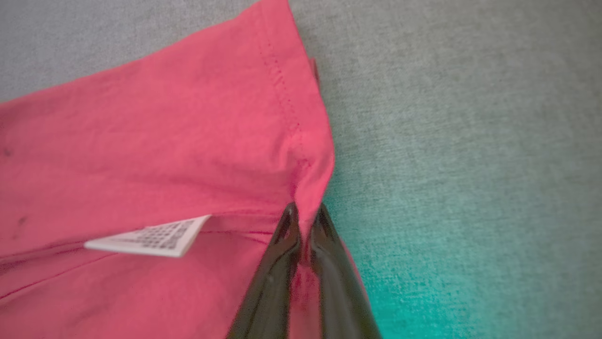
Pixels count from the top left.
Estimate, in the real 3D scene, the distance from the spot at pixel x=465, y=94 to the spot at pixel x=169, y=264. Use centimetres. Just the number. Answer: 14.7
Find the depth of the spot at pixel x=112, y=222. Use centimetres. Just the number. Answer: 10.7
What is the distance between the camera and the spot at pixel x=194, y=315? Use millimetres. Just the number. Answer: 96
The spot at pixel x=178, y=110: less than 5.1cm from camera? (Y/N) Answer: N
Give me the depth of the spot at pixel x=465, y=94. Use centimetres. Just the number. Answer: 9.8
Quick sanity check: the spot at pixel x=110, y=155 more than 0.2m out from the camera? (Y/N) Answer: N
